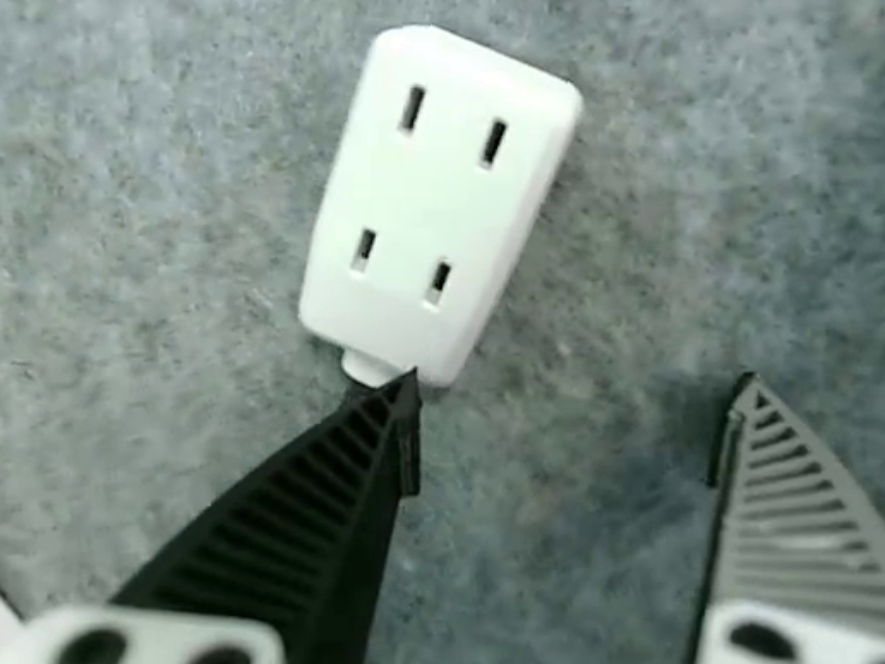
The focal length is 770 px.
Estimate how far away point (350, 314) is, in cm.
12.3
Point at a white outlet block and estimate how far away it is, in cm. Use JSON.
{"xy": [438, 210], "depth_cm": 11.2}
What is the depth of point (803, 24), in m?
0.110
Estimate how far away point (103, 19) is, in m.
0.137
